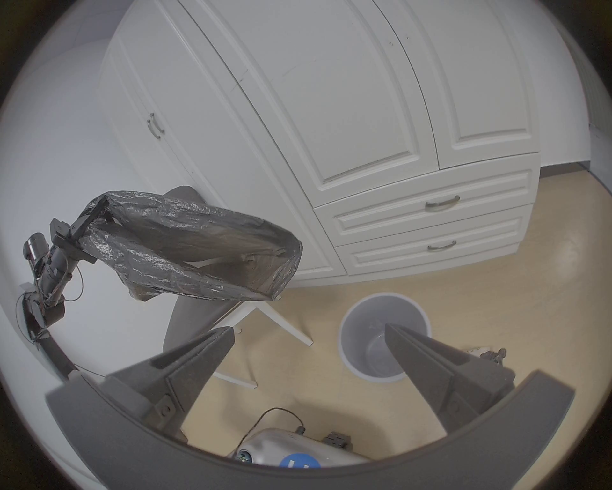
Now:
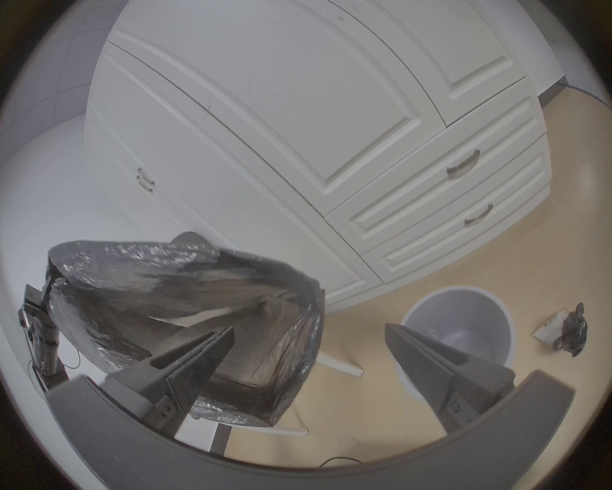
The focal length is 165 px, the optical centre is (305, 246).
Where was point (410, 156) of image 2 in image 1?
[399, 183]
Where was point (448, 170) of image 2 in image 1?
[427, 204]
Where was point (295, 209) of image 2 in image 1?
[291, 194]
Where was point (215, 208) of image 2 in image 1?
[219, 172]
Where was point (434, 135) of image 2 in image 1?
[426, 173]
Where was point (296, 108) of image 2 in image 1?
[319, 112]
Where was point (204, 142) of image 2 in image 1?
[226, 111]
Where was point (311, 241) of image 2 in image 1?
[297, 223]
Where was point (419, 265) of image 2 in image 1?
[380, 269]
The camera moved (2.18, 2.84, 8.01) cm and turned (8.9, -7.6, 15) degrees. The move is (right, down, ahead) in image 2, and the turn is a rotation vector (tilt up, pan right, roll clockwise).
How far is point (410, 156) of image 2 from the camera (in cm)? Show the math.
In image 1: (399, 183)
Lens distortion: too large to triangulate
Estimated depth ≈ 31.7 cm
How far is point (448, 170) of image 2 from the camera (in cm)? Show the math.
In image 1: (427, 204)
Lens distortion: too large to triangulate
Estimated depth ≈ 30.6 cm
